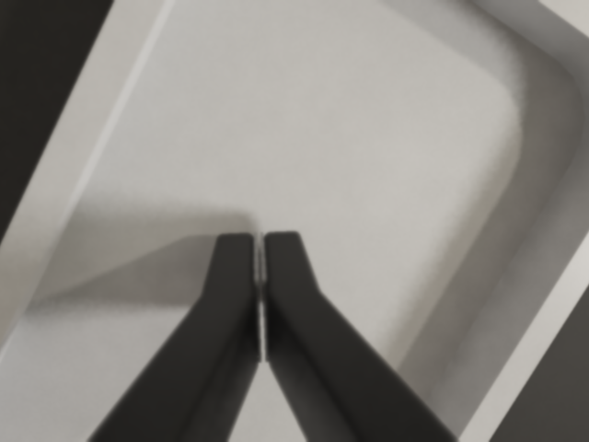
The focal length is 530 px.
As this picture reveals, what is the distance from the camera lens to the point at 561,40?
0.114 m

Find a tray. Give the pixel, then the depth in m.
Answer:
(336,141), 0.119 m

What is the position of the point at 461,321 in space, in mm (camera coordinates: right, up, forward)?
(42, -26, 136)

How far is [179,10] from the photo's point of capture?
0.106 meters

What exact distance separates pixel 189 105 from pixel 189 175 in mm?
15

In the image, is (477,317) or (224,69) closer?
(224,69)

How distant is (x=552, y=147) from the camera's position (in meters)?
0.130

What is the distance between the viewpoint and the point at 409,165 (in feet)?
0.405

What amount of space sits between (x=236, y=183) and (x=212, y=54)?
1.09 inches

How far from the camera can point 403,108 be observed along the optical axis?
4.73 inches

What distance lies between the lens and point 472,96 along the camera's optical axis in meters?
0.123

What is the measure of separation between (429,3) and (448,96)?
21 mm

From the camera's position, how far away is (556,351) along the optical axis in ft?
0.484

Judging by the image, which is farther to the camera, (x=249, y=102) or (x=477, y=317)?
(x=477, y=317)

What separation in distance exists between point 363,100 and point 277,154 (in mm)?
22

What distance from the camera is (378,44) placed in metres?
0.116

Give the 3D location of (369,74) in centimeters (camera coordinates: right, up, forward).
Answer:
(1.6, 3.2, 11.7)
